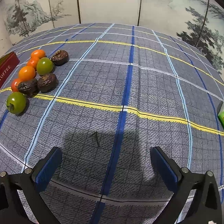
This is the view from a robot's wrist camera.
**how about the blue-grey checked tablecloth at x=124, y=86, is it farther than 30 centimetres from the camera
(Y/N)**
N

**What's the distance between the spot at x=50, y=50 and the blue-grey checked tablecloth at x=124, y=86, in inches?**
Straight line: 10.2 inches.

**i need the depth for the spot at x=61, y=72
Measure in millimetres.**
Somewhere near 177 millimetres.

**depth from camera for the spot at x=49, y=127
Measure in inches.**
Approximately 4.7 inches.

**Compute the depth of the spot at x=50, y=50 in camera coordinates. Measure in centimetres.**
Depth: 23.8 centimetres.

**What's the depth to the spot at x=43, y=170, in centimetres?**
Its depth is about 6.0 centimetres.

